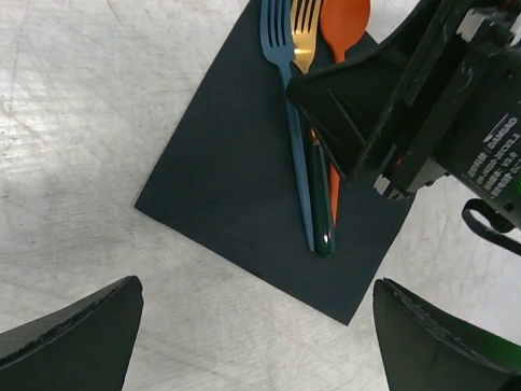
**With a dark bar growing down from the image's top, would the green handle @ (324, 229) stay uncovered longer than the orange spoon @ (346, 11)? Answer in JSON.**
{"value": "yes"}

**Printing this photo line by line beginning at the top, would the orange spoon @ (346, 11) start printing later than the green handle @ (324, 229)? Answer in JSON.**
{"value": "no"}

